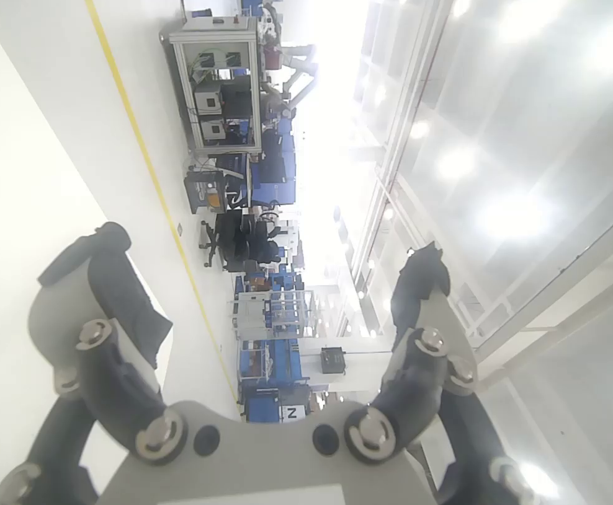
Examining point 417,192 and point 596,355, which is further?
point 417,192

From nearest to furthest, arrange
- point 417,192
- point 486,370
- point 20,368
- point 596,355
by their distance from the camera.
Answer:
point 20,368, point 596,355, point 486,370, point 417,192

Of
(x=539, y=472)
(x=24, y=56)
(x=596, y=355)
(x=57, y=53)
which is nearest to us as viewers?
(x=24, y=56)

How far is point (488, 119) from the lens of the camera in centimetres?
434.7

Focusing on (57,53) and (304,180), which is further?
(304,180)

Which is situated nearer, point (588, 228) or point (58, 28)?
point (58, 28)

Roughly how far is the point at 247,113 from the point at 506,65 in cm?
353.8

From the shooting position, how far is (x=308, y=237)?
698.0cm

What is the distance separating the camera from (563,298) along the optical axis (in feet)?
12.58

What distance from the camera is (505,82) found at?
4033 mm

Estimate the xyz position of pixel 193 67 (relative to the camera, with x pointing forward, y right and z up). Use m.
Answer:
(2.710, -1.211, 1.950)

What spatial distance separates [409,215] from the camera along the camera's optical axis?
20.438ft

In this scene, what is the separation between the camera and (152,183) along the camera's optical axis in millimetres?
2199

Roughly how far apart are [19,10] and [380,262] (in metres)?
7.15

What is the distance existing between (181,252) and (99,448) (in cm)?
257.9

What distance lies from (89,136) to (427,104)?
572.1 cm

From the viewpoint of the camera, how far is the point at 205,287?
12.109ft

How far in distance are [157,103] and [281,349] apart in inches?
206.08

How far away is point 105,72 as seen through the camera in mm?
1582

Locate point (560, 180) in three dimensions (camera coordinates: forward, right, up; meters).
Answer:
(3.655, 2.951, 0.869)

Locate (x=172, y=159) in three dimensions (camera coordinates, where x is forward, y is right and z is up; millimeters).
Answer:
(2609, -1378, 946)

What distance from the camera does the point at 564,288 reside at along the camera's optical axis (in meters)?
3.75

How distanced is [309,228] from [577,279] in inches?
181.82
